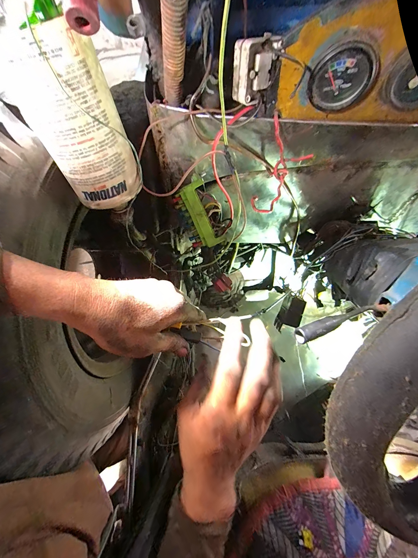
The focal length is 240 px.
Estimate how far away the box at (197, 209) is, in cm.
34.1
